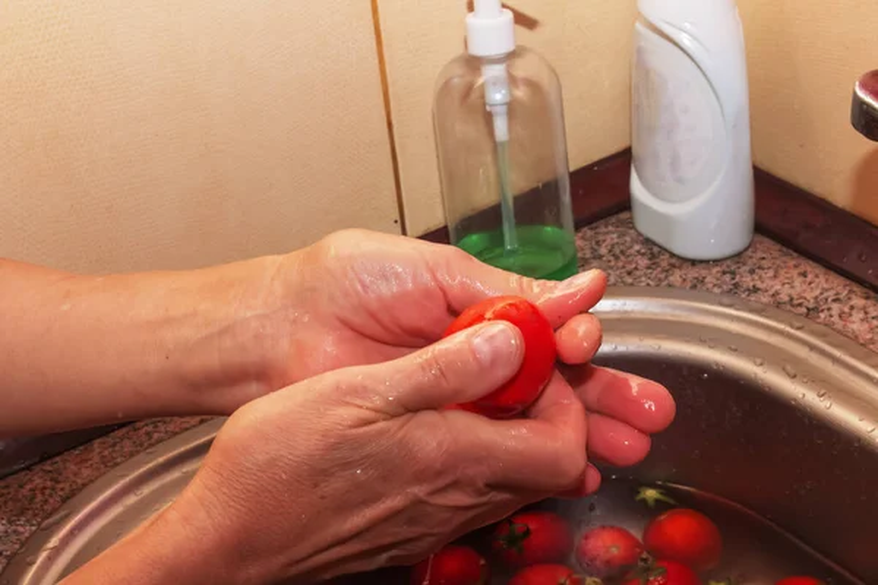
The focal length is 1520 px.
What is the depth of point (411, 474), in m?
0.64
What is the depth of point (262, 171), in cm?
82.5
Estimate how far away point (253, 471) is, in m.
0.62
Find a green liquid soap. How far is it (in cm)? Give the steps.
Pixel: (528, 252)
Edges: (457, 244), (575, 256)
Size in pixels = sqrt((575 - 457)**2 + (256 - 244)**2) = 119 px
Physical size ~ 6.9 cm
Distance from the camera = focal length * physical size / size in pixels = 1520 * 6.9 / 119 = 88.1 cm
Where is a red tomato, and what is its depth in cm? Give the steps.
Pixel: (531, 354)
Edges: (509, 297), (518, 413)
Size in pixels = sqrt((518 - 509)**2 + (413 - 297)**2) = 116 px
Physical size ~ 5.1 cm
Distance from the camera = focal length * physical size / size in pixels = 1520 * 5.1 / 116 = 66.8 cm
